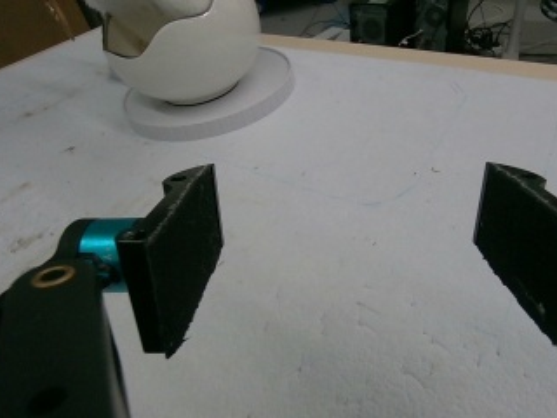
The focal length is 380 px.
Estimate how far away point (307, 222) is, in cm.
23.5
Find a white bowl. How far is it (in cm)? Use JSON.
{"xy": [194, 61], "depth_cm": 29.1}
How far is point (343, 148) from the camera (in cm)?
28.5
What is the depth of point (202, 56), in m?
0.291
